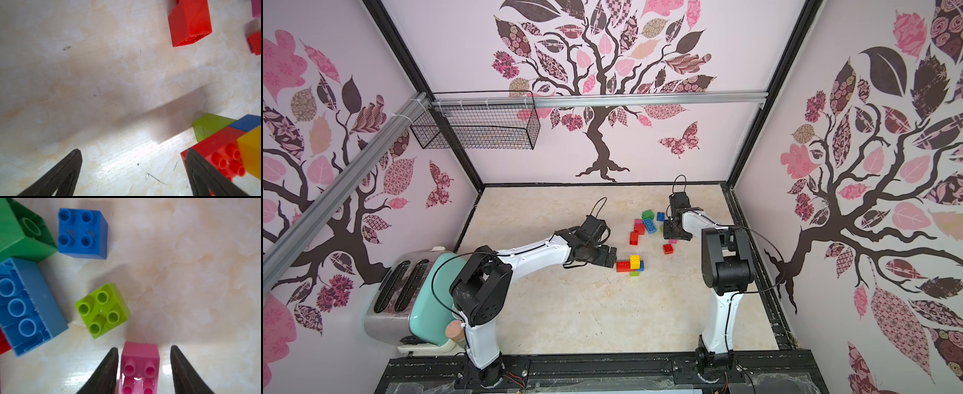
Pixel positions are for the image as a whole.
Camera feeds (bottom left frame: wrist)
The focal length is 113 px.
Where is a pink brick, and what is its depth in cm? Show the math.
Location: (140, 357)
Endpoints: (120, 367), (158, 371)
Size in pixels = √((158 − 120)² + (371 − 367)²) = 38 px
Real size ≈ 3.2 cm
Depth = focal length × real size / size in pixels = 113 × 3.2 / 38 = 9.5 cm
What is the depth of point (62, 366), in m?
0.111
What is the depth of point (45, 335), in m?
0.090
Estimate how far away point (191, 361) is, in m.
0.113
